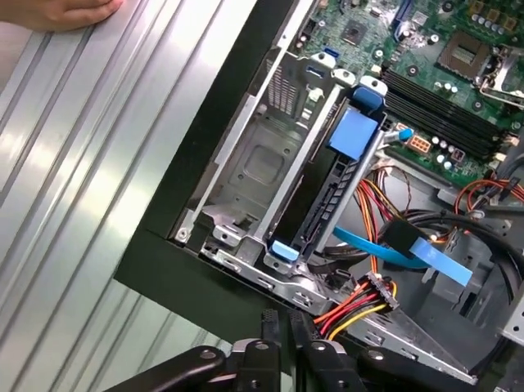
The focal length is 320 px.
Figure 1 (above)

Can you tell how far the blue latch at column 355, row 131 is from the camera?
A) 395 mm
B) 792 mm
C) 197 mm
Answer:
C
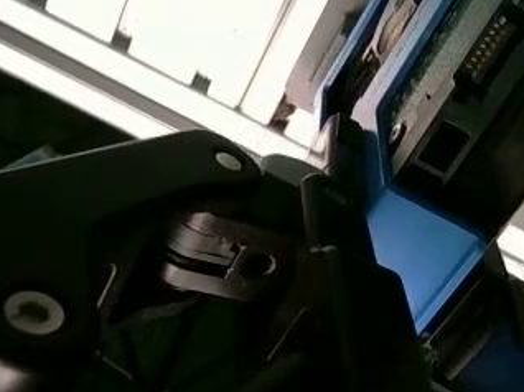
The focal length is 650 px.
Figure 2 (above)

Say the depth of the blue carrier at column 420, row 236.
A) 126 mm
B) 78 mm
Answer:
A
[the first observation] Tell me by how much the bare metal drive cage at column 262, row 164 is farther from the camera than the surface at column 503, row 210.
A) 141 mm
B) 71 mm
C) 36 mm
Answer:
B
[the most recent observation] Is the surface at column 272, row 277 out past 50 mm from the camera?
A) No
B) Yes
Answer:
B
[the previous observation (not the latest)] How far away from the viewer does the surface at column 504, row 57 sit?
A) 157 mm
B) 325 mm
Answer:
B
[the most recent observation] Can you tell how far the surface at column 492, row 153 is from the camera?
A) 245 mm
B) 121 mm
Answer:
B
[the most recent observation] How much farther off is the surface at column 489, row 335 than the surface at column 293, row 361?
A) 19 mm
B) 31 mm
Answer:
B
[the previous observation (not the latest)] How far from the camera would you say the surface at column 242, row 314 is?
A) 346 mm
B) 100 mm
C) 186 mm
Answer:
C
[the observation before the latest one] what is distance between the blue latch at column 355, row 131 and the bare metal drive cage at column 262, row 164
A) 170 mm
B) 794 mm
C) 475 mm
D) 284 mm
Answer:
A
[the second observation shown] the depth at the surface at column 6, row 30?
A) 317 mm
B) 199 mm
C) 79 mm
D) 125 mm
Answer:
A
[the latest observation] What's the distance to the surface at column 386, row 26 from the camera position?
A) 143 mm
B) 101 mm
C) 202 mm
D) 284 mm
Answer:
C
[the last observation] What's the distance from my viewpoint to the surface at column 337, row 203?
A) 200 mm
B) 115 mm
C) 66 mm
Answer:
B
